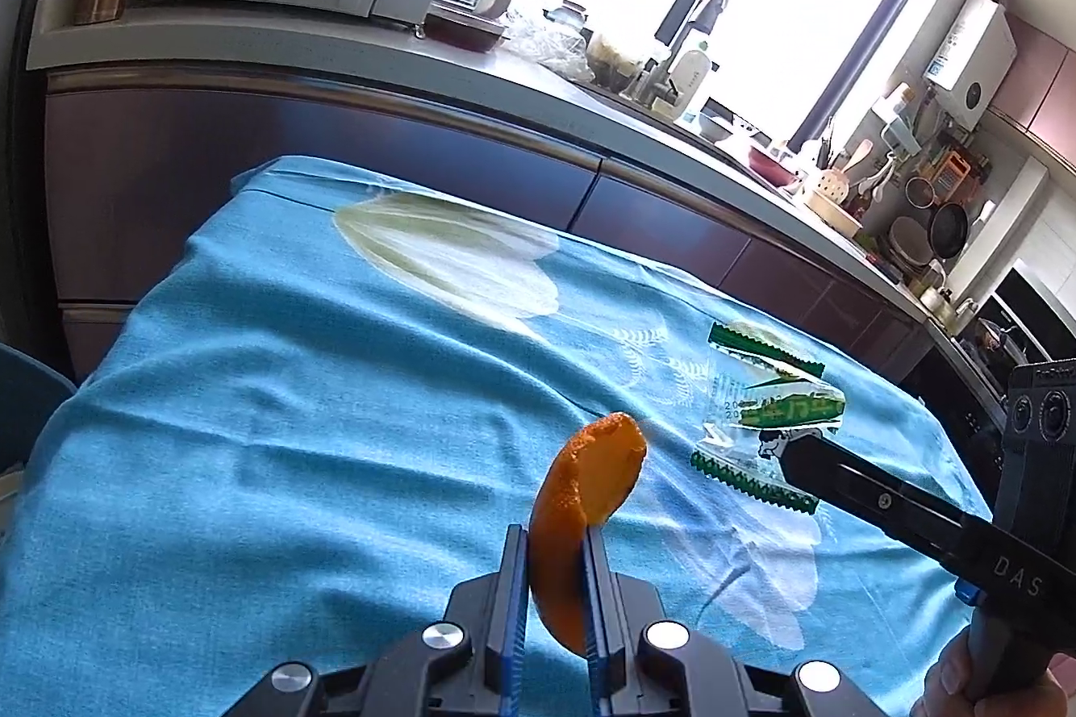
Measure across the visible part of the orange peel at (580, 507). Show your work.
Real span ≈ 5.6 cm
Edges: (545, 626), (609, 414)
Span in pixels = √((609 - 545)² + (626 - 414)²) = 221 px
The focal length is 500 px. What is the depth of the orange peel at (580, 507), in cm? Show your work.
Depth = focal length · real span / span in pixels = 500 · 5.6 / 221 = 12.7 cm
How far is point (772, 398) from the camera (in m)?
0.170
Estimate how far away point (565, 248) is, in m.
0.354
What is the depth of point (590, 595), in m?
0.091
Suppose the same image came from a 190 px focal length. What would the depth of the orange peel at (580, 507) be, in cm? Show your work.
Depth = focal length · real span / span in pixels = 190 · 5.6 / 221 = 4.8 cm
